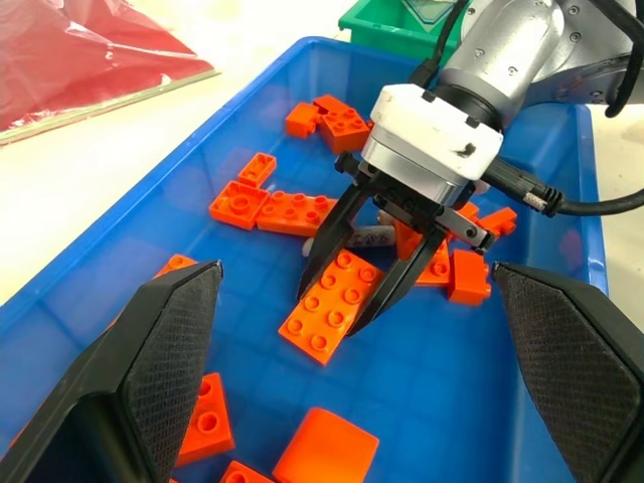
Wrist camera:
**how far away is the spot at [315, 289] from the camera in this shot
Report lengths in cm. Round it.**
roughly 22 centimeters

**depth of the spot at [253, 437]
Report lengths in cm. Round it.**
roughly 18 centimeters

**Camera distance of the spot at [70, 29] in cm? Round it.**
roughly 39 centimeters

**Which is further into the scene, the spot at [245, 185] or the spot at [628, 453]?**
the spot at [245, 185]

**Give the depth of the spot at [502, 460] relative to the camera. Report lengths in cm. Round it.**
roughly 18 centimeters

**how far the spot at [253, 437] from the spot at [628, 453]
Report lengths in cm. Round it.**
roughly 15 centimeters

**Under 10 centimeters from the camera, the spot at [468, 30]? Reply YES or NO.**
NO

